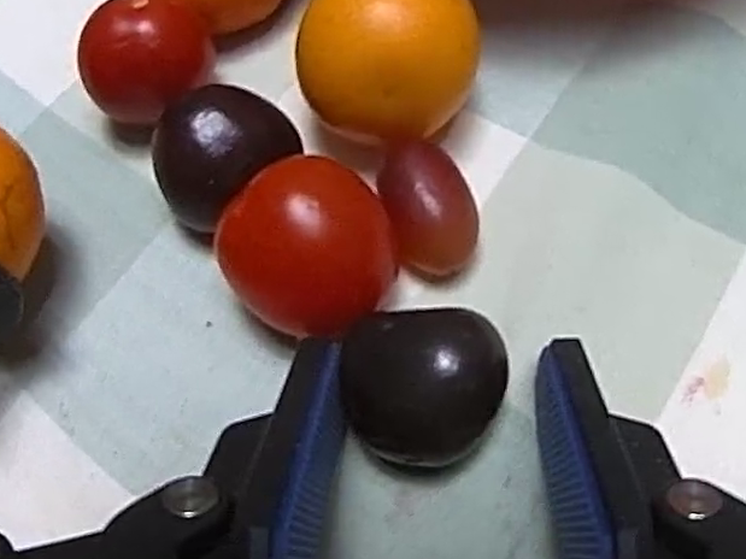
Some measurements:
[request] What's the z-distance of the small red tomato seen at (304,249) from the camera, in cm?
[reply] Estimated at 11.9 centimeters.
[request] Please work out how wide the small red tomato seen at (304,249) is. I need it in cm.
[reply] I'd estimate 2.9 centimeters.
